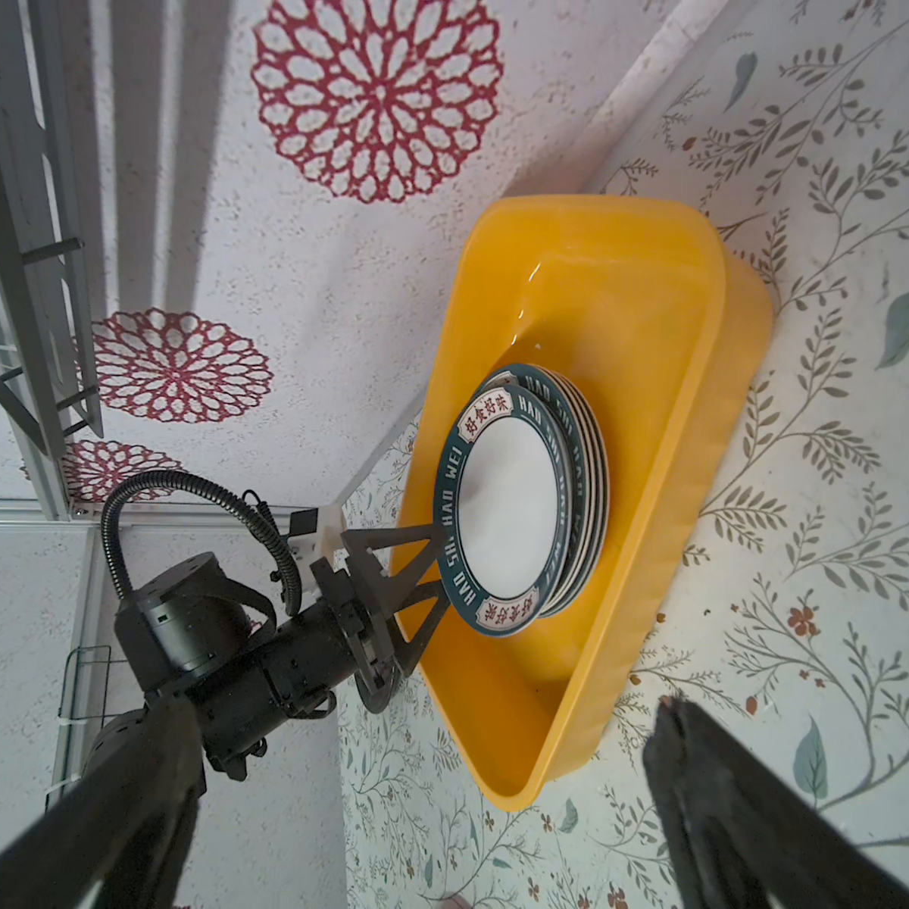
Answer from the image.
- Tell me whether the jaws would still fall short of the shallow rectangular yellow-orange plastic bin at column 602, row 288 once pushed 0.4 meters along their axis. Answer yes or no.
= No
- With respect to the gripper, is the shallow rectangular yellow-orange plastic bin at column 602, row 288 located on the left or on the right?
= right
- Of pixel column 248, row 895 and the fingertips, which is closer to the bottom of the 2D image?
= Pixel column 248, row 895
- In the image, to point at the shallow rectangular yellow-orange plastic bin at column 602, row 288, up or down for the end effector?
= up
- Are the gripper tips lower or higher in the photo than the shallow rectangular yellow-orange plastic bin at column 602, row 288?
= Lower
